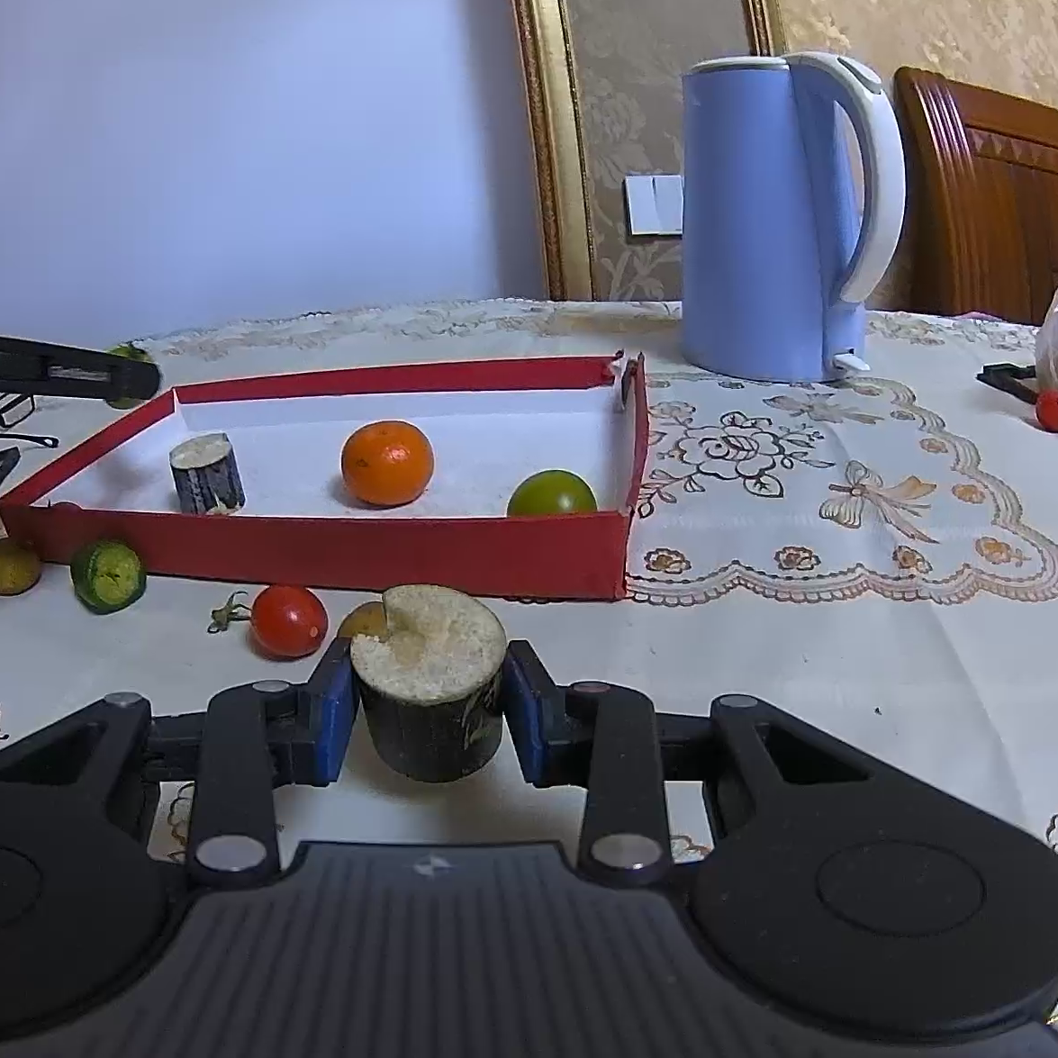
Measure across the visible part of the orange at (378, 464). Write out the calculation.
Actual span ≈ 4.4 cm
Edge pixels: (340, 464), (434, 464)
Span in the image = 434 - 340 = 94 px
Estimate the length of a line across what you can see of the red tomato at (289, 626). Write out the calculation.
Actual span ≈ 2.6 cm
Edge pixels: (289, 586), (289, 661)
Span in the image = 661 - 586 = 75 px
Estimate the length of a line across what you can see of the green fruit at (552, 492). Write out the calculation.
Actual span ≈ 3.0 cm
Edge pixels: (511, 496), (591, 489)
Span in the image = √((591 - 511)² + (496 - 489)²) = 80 px
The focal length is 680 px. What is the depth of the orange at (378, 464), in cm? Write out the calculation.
Depth = focal length × actual span / span in the image = 680 × 4.4 / 94 = 31.8 cm
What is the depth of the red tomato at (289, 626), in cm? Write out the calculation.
Depth = focal length × actual span / span in the image = 680 × 2.6 / 75 = 23.6 cm
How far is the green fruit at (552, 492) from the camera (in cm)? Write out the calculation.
Depth = focal length × actual span / span in the image = 680 × 3.0 / 80 = 25.5 cm
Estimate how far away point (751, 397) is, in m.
0.40
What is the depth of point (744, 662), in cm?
19.0
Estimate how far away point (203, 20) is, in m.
0.91
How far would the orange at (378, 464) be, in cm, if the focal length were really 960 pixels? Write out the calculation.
Depth = focal length × actual span / span in the image = 960 × 4.4 / 94 = 44.9 cm
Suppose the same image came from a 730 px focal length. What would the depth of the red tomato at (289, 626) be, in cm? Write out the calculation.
Depth = focal length × actual span / span in the image = 730 × 2.6 / 75 = 25.3 cm
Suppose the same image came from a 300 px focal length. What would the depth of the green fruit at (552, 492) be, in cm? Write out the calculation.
Depth = focal length × actual span / span in the image = 300 × 3.0 / 80 = 11.2 cm
